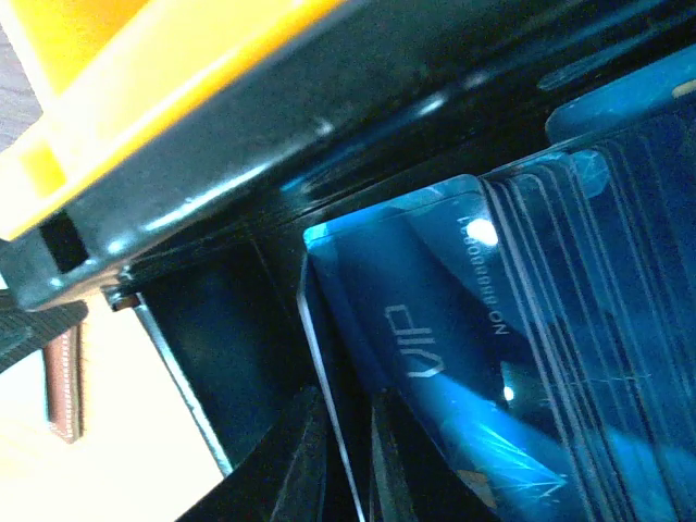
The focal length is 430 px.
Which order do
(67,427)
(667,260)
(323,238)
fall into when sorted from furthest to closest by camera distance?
(67,427)
(323,238)
(667,260)

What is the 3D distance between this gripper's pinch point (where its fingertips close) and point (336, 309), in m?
0.023

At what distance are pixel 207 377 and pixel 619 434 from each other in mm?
95

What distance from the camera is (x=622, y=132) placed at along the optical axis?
0.077 m

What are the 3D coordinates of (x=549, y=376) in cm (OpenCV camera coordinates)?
(4.3, 2.5, 9.0)

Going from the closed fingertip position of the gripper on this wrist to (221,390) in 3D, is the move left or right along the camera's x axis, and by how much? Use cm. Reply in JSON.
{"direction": "left", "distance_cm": 3.4}

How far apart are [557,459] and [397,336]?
0.146ft

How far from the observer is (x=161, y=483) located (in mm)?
193

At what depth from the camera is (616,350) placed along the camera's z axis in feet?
0.276

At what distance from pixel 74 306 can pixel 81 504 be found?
0.535 ft

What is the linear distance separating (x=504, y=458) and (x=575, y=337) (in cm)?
3.5

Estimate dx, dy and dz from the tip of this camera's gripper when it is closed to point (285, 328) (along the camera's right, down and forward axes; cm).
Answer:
(-2.1, -1.0, 3.9)

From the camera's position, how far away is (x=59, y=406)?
20.1 cm

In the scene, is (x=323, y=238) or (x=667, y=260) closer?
(x=667, y=260)

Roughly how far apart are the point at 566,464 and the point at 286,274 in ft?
0.291

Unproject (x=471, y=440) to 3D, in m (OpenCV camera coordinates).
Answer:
(0.029, 0.043, 0.101)

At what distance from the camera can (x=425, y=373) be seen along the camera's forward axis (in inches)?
3.96

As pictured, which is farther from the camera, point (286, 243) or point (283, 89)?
point (286, 243)

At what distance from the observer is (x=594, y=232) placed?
0.263 feet

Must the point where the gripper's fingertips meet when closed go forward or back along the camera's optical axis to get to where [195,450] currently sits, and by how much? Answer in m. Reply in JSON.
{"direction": "forward", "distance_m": 0.083}

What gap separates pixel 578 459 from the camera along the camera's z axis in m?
0.092

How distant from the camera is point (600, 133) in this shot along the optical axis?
0.269 feet

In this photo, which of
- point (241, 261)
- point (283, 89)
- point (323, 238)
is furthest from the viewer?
point (241, 261)

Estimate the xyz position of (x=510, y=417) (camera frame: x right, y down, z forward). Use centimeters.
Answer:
(3.7, 3.6, 9.6)

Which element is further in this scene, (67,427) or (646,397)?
(67,427)

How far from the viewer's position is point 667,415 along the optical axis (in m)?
0.084
